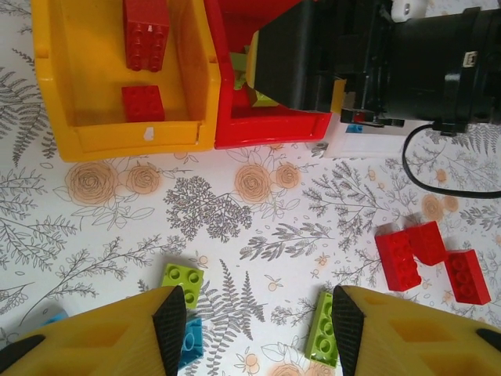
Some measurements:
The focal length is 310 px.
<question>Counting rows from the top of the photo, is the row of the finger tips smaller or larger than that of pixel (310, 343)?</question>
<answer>Smaller</answer>
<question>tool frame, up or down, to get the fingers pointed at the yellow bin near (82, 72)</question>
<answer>up</answer>
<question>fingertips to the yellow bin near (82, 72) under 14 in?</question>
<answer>Yep</answer>
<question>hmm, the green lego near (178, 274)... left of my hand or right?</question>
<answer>left</answer>
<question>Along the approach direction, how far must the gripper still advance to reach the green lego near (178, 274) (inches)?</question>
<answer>5</answer>
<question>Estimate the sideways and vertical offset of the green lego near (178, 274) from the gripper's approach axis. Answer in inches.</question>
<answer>2 to the left / 4 down</answer>
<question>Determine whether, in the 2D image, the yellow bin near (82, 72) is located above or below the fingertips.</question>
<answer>Above</answer>
